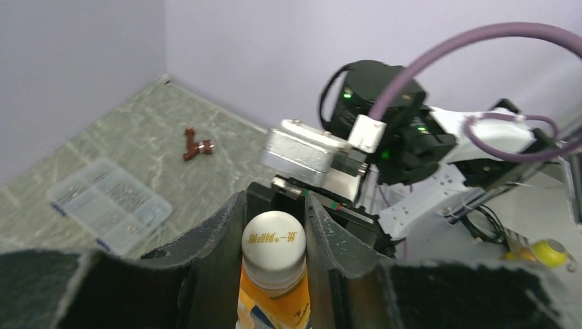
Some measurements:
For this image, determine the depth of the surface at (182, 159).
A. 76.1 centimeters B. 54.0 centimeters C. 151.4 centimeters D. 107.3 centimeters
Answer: A
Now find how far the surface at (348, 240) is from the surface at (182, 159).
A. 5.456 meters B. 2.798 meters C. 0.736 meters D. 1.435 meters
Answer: C
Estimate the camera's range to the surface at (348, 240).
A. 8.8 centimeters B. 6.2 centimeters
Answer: A
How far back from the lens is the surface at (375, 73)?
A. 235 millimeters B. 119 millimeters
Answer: A
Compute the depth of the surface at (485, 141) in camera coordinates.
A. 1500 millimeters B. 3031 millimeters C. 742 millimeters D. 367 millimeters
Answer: D
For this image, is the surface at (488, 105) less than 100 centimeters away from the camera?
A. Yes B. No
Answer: A
